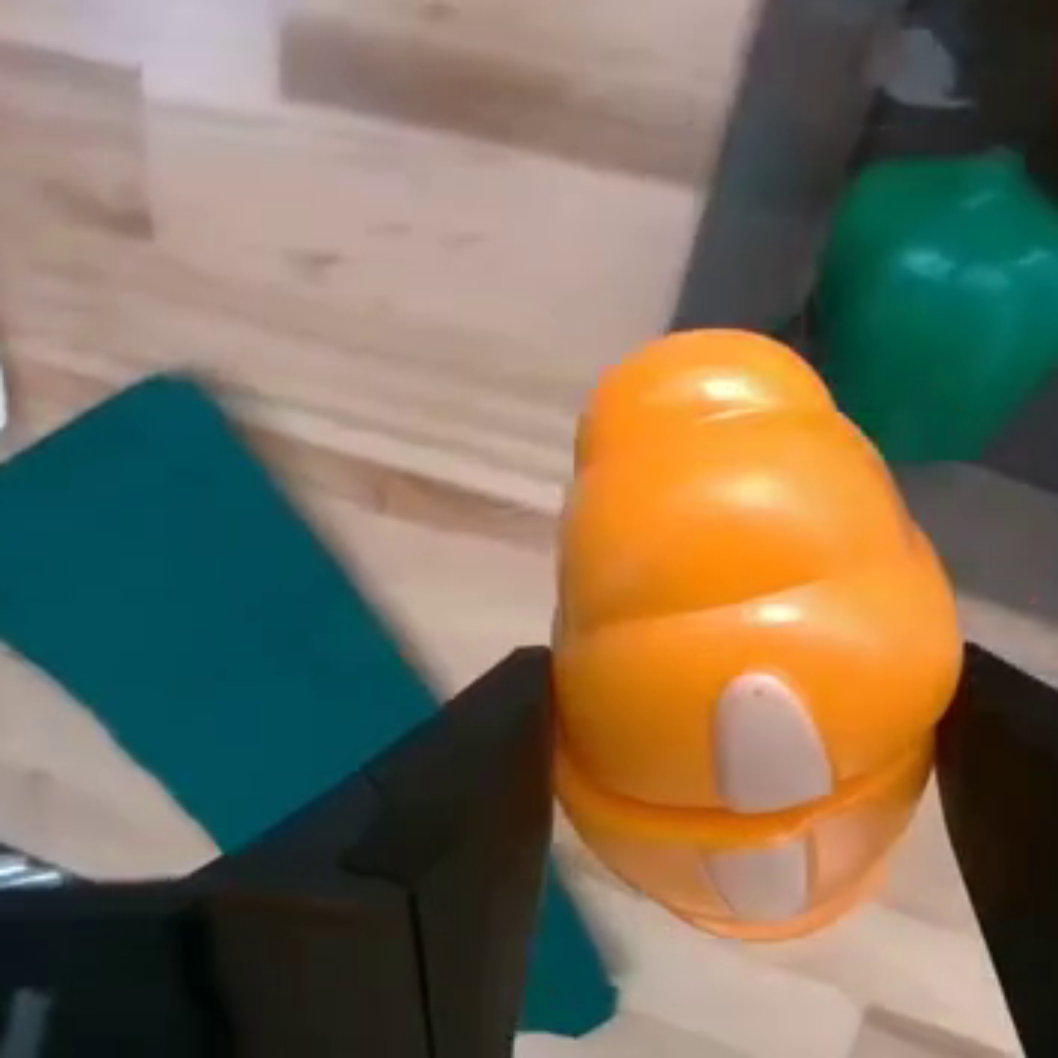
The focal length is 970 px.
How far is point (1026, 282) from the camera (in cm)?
15.9
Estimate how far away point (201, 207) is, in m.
0.25
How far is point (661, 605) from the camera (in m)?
0.09
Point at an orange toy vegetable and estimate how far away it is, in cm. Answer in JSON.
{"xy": [751, 623], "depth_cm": 8.6}
